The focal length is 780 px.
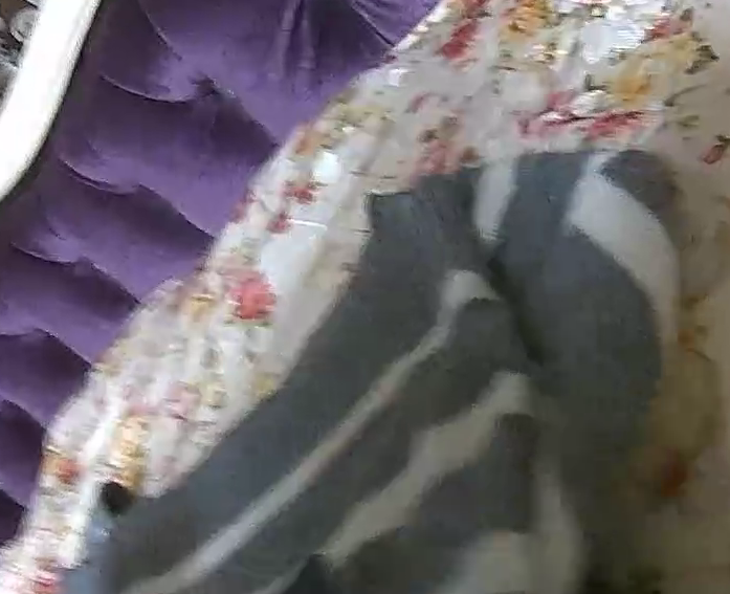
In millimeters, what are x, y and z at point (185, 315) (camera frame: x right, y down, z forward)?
(-105, 10, 451)

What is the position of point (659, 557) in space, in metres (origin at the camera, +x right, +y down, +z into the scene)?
(0.054, 0.048, 0.132)

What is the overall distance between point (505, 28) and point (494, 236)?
113 mm

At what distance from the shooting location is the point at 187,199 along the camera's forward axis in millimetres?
497

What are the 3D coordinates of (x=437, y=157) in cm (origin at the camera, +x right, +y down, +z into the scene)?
(2.5, -5.0, 27.8)

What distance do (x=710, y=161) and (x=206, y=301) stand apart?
1.015 ft

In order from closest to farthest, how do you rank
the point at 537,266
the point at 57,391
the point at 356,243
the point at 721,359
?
the point at 721,359 → the point at 537,266 → the point at 356,243 → the point at 57,391

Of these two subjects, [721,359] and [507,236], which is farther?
[507,236]

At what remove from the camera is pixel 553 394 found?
14.8cm

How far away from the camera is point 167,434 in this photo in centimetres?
38.7

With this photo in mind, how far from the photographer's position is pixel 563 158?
19.7 cm

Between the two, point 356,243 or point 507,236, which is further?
point 356,243

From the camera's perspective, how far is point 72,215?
533 millimetres

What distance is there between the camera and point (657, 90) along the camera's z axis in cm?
19.4

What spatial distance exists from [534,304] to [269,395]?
0.13m

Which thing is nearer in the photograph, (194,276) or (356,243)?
(356,243)

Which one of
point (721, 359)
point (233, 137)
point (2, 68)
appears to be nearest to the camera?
point (721, 359)

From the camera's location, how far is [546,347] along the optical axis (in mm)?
156

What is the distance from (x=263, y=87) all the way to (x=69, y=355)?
320 mm

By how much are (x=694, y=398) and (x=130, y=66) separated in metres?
0.39

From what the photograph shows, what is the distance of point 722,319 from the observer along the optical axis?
0.476ft

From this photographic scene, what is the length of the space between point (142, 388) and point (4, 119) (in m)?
0.23

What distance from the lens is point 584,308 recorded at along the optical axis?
0.503 ft
